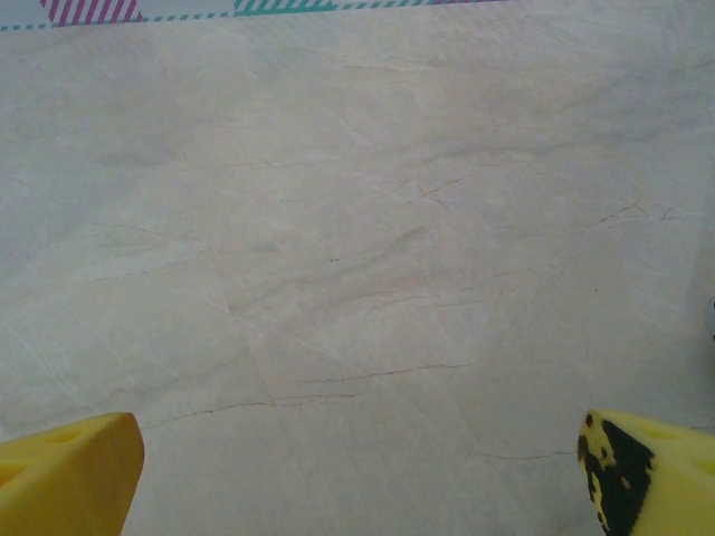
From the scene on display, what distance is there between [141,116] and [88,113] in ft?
0.128

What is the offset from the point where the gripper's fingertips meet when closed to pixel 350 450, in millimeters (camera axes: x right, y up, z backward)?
(-2, -27, -56)

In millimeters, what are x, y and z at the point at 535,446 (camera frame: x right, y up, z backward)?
(61, -59, -146)

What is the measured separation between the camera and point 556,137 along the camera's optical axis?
0.242m

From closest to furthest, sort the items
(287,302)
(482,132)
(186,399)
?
(186,399)
(287,302)
(482,132)

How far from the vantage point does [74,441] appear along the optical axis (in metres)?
0.076

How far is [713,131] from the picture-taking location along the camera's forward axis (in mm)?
236

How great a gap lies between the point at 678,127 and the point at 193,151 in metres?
0.274

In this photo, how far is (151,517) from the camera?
141 mm

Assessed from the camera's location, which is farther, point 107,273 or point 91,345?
point 107,273

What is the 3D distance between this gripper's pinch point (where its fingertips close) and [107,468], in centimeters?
4.9

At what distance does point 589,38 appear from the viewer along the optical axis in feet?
1.001

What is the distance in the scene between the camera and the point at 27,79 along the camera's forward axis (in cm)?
32.3

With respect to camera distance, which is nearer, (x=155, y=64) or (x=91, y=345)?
(x=91, y=345)

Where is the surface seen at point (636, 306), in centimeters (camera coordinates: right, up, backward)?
(11.4, -1.5, -17.5)

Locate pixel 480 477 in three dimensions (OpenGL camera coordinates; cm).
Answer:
(4.2, -6.7, -14.1)

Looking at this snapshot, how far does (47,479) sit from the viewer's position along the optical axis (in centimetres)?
6.7

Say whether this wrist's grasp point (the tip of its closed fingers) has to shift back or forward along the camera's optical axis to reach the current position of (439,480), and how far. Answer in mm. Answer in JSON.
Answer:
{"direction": "forward", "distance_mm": 49}

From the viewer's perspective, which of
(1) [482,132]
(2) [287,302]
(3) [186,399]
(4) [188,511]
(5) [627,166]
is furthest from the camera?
(1) [482,132]

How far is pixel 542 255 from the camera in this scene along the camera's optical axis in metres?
0.194

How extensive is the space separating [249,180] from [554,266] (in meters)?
0.158

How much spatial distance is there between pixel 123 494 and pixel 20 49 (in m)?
0.413

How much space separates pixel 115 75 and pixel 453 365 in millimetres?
317

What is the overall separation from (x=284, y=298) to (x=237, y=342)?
27 mm

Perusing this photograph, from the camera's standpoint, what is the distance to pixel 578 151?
0.234 metres

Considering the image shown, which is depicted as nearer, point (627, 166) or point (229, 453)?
point (229, 453)

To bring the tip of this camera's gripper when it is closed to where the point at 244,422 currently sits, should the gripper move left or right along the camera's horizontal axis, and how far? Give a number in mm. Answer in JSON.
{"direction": "left", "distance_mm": 40}
